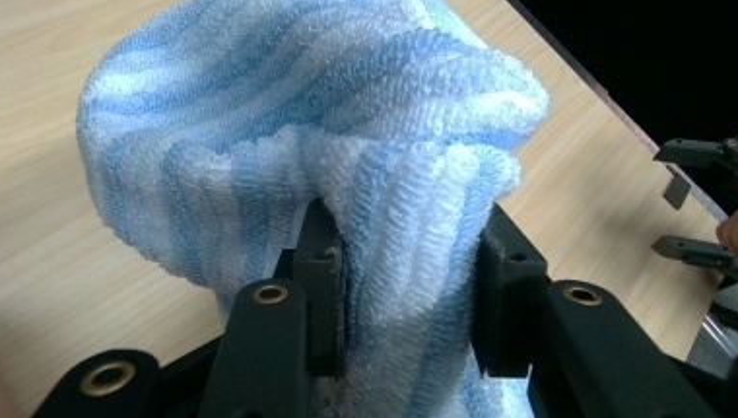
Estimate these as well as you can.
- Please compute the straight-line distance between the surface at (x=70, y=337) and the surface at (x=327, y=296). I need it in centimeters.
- Around 22.3 centimeters.
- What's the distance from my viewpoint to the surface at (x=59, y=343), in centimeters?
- Around 22.3 centimeters.
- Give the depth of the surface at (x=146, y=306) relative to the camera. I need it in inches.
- Around 9.6 inches.
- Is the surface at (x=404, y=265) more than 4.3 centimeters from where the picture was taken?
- Yes.
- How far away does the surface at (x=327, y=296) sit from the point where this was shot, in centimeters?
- Around 7.5 centimeters.
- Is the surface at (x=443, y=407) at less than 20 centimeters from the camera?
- Yes.
